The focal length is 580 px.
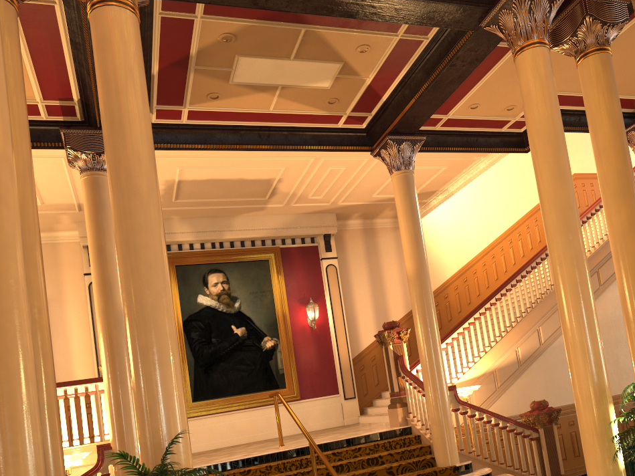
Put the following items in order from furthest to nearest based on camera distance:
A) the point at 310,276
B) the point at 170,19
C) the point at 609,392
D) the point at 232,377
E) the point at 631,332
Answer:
1. the point at 310,276
2. the point at 232,377
3. the point at 170,19
4. the point at 631,332
5. the point at 609,392

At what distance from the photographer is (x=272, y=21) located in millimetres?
6721

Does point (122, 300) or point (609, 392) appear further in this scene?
point (609, 392)

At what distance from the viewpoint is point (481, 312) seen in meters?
10.2

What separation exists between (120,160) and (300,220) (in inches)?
345

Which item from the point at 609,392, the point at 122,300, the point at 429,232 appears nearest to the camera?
the point at 122,300

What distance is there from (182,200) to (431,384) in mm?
6077

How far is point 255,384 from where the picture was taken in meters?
12.2

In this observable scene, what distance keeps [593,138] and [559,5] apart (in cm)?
136

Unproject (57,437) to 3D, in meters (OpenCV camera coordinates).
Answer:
(-1.73, 1.34, 3.92)

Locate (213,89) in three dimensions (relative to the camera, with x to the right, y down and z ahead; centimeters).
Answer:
(-130, -179, 784)

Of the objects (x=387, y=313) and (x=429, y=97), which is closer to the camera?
(x=429, y=97)

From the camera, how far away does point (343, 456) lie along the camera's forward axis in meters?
8.23

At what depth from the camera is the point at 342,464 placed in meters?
7.91

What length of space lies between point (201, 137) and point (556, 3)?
190 inches

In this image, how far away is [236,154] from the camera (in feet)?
32.8

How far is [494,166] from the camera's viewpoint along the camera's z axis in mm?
16033

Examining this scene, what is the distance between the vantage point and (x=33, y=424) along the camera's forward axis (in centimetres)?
317

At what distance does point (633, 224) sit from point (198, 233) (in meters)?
8.80

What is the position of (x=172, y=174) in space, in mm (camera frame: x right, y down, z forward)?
(-2416, -1022, 10393)

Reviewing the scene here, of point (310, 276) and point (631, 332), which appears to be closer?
point (631, 332)

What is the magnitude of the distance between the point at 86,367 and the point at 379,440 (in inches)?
248

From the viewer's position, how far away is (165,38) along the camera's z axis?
679cm
